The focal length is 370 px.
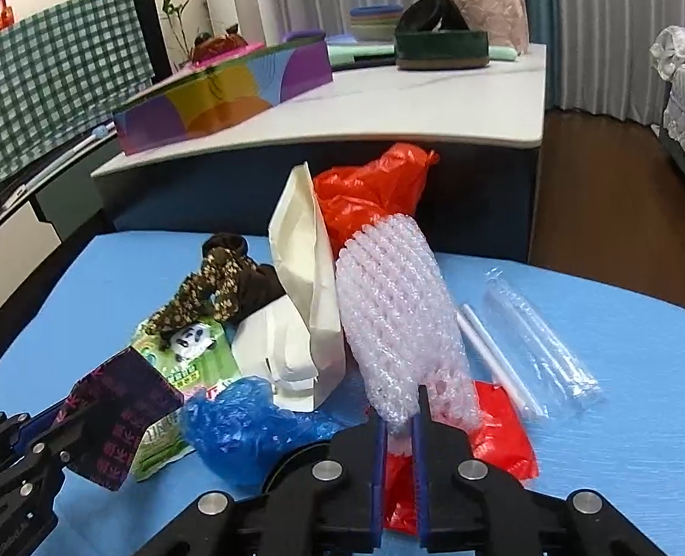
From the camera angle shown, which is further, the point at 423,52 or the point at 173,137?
the point at 423,52

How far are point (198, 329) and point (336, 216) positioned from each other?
12.9 cm

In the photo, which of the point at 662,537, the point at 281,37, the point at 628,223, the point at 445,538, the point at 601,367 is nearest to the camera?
the point at 445,538

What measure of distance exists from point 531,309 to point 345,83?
0.384m

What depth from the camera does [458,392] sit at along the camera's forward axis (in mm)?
124

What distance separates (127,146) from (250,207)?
277 mm

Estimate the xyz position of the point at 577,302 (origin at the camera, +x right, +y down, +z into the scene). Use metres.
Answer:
(0.153, 0.014, 0.208)

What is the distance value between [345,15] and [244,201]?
2.042 m

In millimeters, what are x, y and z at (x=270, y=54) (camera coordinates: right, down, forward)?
(-93, -262, 374)

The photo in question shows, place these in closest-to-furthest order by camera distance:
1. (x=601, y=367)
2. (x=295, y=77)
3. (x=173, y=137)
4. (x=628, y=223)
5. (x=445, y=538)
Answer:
(x=445, y=538) < (x=601, y=367) < (x=173, y=137) < (x=295, y=77) < (x=628, y=223)

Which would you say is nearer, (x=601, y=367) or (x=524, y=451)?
(x=524, y=451)

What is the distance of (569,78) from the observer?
1.442 m

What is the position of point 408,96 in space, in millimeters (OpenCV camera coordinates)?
(57, -175, 321)

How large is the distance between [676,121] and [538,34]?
879 mm

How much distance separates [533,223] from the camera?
23.7 centimetres

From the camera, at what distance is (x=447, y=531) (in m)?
0.058

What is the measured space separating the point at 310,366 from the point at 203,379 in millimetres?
81

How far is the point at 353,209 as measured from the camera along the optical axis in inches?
8.31

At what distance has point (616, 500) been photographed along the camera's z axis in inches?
4.43

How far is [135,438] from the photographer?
163mm

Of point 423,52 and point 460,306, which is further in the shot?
point 423,52

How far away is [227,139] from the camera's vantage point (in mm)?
321

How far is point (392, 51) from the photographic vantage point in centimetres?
58.4
